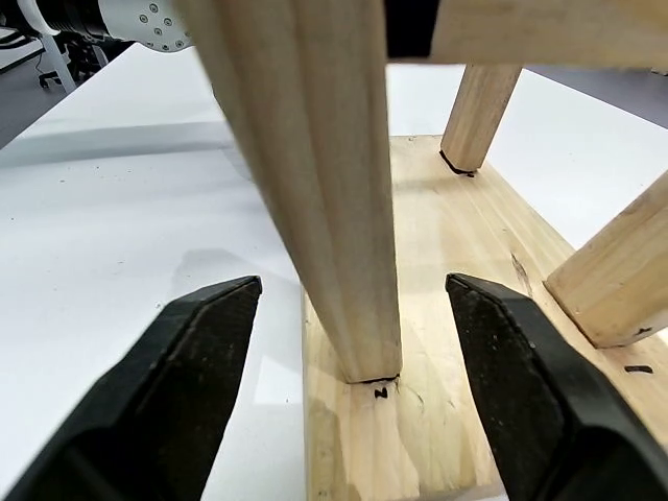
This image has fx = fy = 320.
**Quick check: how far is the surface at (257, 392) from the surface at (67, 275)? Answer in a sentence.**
It comes to 14.0 centimetres.

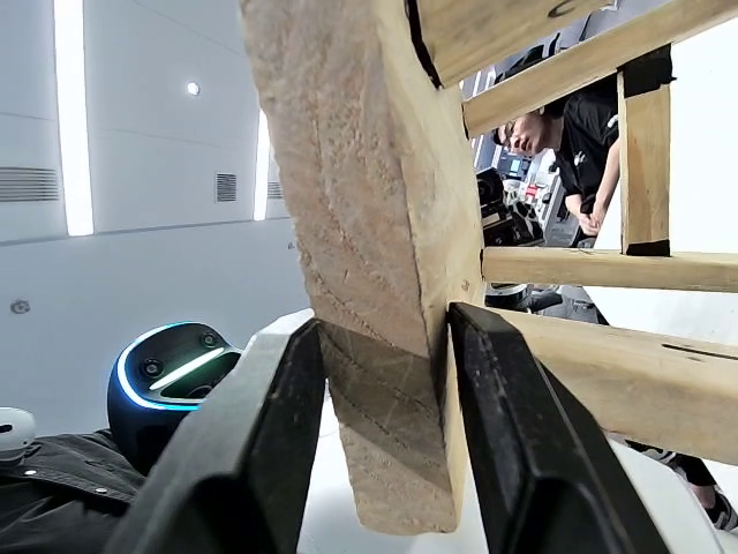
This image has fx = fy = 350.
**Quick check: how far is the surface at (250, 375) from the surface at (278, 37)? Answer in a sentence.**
It comes to 6.7 centimetres.

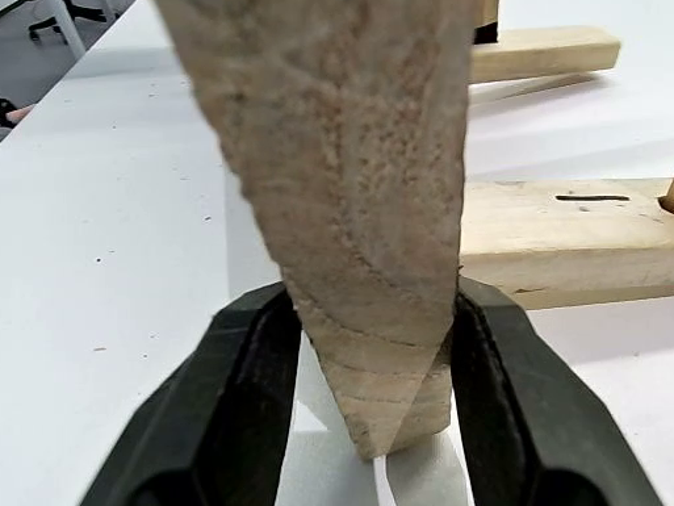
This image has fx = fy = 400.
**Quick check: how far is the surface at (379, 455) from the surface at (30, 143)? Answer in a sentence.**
It comes to 29.8 centimetres.

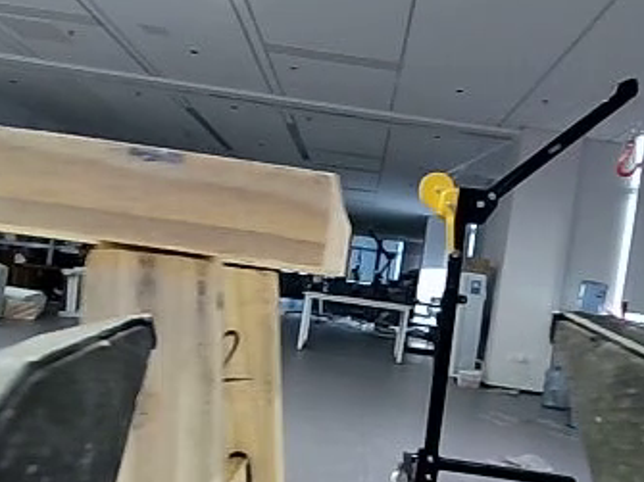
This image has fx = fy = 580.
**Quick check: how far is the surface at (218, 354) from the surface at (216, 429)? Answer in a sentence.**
It comes to 2.0 centimetres.

